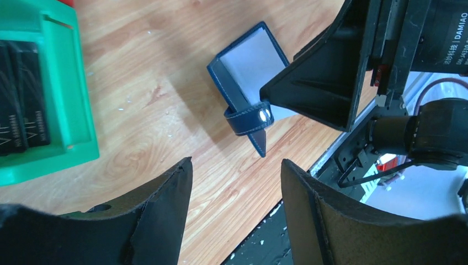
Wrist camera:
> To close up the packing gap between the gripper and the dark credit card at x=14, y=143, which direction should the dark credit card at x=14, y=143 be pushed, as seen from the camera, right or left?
right
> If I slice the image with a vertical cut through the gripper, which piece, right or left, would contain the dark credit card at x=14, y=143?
left
